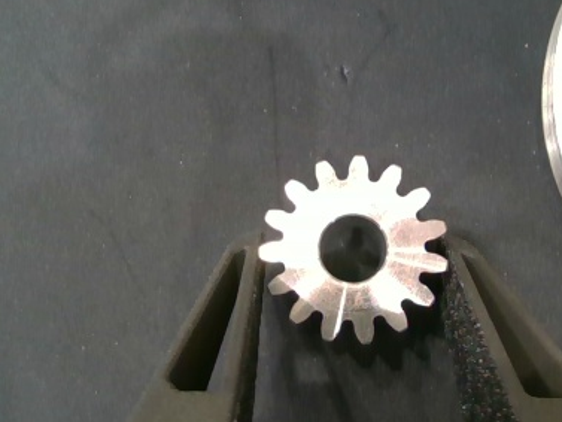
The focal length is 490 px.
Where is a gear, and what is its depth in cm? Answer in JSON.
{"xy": [354, 216], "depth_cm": 11.7}
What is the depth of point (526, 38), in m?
0.13
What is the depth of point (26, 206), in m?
0.14
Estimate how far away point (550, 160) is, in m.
0.13
